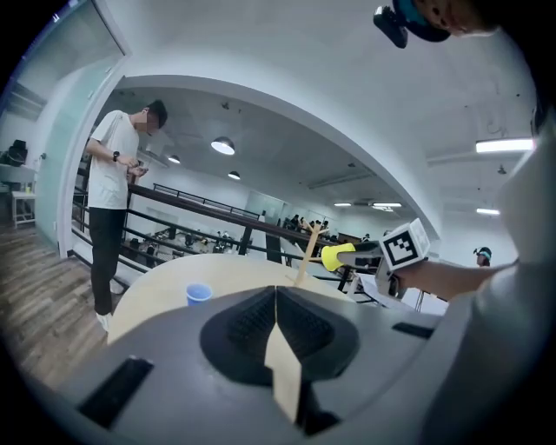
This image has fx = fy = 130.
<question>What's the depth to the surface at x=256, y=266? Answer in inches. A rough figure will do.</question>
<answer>31</answer>
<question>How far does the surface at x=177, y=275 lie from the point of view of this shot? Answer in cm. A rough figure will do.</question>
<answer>41</answer>
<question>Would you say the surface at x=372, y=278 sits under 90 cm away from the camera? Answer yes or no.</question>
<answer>No</answer>
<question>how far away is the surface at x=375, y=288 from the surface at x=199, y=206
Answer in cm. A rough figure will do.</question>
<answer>168</answer>
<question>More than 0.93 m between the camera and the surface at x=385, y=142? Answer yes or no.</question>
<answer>Yes</answer>
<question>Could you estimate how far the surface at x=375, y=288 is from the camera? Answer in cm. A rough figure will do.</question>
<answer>94</answer>
